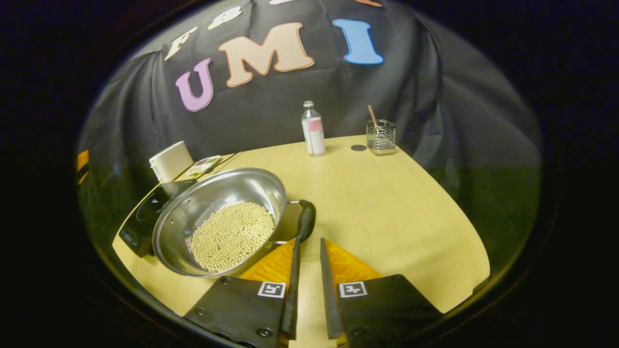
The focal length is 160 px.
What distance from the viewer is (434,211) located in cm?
20.6

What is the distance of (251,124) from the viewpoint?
23.74 inches

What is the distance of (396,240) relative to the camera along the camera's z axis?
18.5cm

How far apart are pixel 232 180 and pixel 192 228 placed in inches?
6.20

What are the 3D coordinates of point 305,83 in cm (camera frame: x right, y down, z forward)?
(-1.9, -41.1, 49.0)

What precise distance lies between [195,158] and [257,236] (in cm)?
79.8

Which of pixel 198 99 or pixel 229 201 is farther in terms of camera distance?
pixel 198 99

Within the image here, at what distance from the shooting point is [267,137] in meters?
0.639

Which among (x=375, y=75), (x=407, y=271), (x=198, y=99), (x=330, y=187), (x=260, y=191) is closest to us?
(x=407, y=271)

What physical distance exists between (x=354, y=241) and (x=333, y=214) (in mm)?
72

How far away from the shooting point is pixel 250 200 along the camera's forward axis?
0.985 ft

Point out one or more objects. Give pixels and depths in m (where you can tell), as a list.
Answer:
- pot (220, 220): 0.267 m
- induction cooktop (145, 213)
- yellow table (386, 208): 0.246 m

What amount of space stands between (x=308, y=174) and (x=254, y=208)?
170 mm

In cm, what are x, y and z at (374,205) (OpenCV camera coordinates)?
(11.5, 5.6, 26.0)

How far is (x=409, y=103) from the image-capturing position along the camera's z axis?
0.498 metres

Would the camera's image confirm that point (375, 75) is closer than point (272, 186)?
No

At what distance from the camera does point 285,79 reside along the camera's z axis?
1.571 feet

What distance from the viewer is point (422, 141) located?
23.58 inches
